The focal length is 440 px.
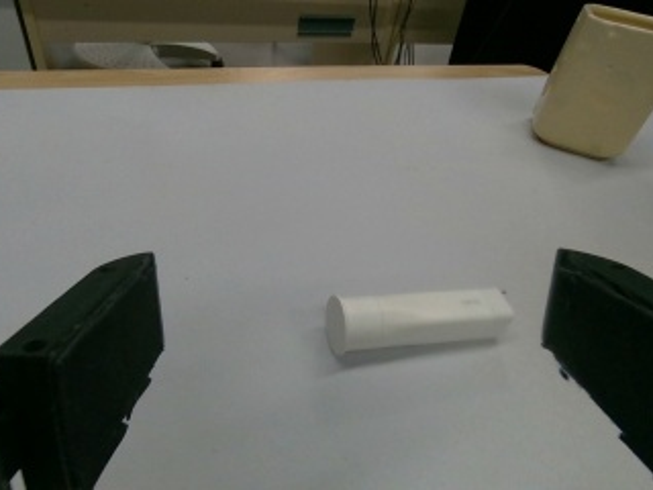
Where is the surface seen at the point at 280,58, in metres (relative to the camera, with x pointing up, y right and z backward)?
(0.912, -0.227, -2.151)

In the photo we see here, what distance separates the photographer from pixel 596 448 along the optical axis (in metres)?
0.193

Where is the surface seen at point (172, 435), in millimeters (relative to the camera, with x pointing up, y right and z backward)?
(-73, -59, -166)

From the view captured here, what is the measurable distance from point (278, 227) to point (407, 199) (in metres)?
0.101

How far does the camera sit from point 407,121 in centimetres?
41.8

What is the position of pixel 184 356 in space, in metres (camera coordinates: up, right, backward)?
(-0.049, -0.063, -0.193)

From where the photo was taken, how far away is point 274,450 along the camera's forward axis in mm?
169

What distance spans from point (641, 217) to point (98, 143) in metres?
0.413

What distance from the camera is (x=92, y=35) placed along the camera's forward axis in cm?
122.8

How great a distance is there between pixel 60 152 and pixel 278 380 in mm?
229

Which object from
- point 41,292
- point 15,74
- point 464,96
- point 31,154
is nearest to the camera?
point 41,292

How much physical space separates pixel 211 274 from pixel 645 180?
392mm

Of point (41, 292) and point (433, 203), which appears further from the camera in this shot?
point (433, 203)

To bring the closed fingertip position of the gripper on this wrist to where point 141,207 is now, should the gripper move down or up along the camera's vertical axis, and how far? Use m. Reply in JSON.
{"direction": "up", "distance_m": 0.031}

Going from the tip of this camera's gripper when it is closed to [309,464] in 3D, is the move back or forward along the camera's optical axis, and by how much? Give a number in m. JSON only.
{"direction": "forward", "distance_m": 0.053}

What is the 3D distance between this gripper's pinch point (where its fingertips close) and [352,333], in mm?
85

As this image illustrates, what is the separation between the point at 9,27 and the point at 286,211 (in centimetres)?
124.3

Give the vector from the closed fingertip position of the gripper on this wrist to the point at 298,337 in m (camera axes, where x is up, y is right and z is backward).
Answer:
(-0.037, -0.017, -0.097)

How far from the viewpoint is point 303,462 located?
16.7 cm

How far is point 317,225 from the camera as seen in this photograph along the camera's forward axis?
27.8cm

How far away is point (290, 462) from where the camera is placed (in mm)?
166

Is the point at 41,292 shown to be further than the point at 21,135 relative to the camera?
No

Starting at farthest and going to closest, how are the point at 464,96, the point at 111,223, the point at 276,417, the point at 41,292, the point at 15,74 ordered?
the point at 464,96 → the point at 15,74 → the point at 111,223 → the point at 41,292 → the point at 276,417

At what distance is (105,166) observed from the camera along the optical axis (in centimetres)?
29.1

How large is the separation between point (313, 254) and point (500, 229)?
0.137m

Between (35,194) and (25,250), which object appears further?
(35,194)

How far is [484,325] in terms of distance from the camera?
0.218m
